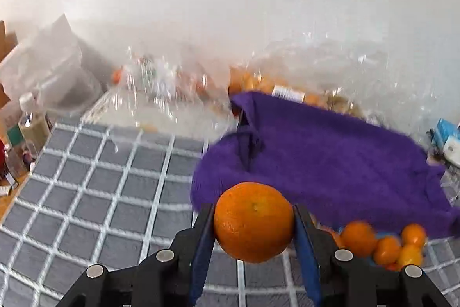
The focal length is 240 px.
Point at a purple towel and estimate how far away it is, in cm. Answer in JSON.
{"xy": [349, 169], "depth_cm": 32.8}
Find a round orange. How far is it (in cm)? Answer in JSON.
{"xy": [254, 218], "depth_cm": 10.0}
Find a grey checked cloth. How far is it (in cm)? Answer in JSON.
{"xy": [106, 195], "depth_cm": 20.7}
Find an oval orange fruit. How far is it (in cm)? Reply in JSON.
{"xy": [386, 254], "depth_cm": 20.3}
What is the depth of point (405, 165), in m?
0.377
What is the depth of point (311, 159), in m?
0.327
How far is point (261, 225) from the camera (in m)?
0.100
